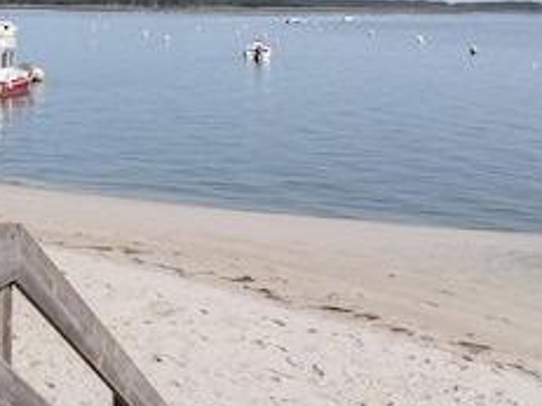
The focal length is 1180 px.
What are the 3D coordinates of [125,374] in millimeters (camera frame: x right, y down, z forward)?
(-564, 661, 4583)

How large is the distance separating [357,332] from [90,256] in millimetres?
3780

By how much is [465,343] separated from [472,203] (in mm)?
11957

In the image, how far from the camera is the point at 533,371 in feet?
32.5

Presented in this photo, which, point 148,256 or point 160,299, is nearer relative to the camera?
point 160,299

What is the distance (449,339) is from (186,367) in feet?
10.9

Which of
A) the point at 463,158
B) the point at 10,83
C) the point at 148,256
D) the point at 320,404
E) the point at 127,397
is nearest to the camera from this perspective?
the point at 127,397

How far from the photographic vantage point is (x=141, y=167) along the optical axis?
26163 millimetres

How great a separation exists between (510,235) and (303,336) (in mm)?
9484

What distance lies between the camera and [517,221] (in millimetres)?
20915

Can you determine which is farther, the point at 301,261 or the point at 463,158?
the point at 463,158

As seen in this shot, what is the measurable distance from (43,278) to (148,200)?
17499mm

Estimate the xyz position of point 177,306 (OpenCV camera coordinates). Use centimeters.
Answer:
(-83, 90, 1042)

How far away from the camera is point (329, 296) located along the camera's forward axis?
41.2 feet

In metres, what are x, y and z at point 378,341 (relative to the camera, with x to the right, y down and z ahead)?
(0.88, 1.14, 10.01)

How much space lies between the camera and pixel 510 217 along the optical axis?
21331 millimetres

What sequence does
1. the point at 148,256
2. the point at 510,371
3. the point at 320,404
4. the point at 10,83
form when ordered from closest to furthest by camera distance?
the point at 320,404 < the point at 510,371 < the point at 148,256 < the point at 10,83

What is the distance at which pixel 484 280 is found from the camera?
571 inches

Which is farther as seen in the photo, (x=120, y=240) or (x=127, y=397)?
(x=120, y=240)

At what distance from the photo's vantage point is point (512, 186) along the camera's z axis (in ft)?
82.1

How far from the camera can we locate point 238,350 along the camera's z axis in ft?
29.7

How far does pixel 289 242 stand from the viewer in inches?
643

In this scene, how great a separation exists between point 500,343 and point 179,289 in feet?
9.77
